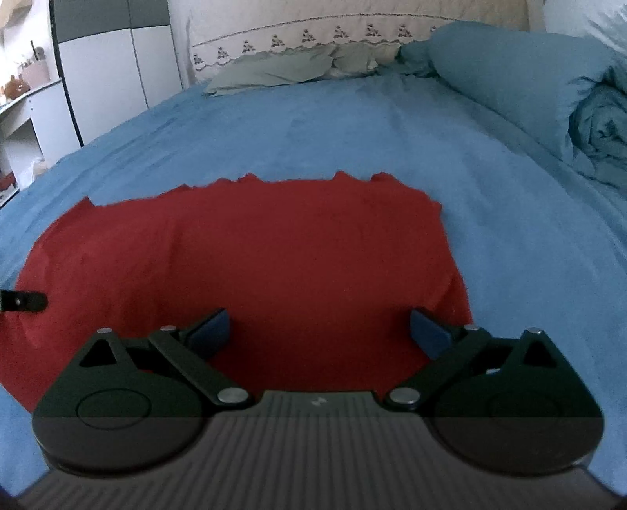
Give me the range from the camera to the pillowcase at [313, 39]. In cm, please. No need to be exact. 111
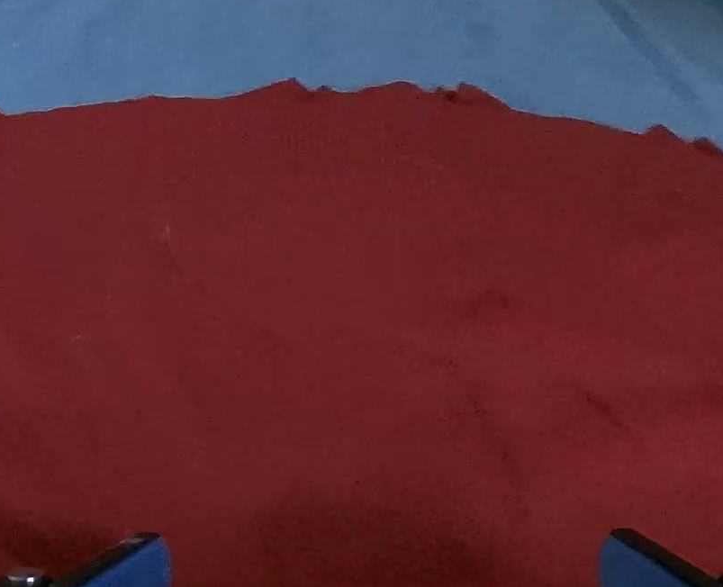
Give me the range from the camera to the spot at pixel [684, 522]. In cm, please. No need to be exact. 16
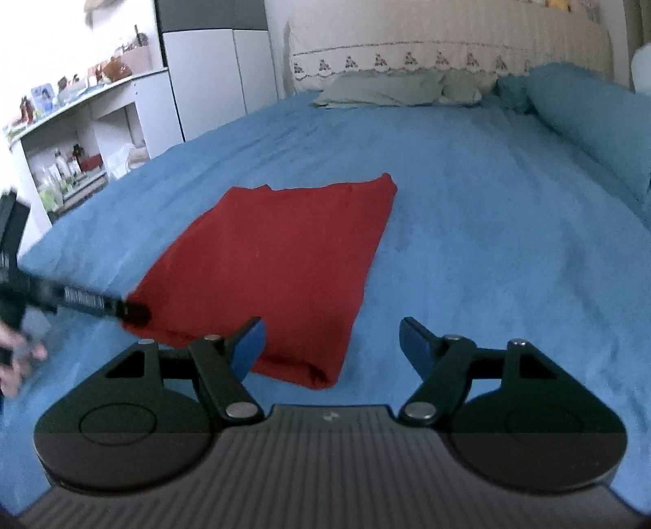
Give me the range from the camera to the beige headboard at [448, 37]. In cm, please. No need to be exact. 111
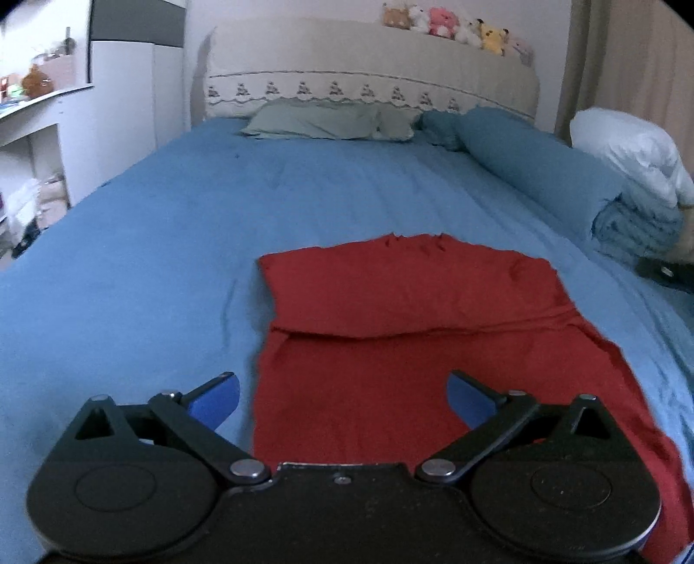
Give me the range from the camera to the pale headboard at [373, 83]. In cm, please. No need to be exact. 135
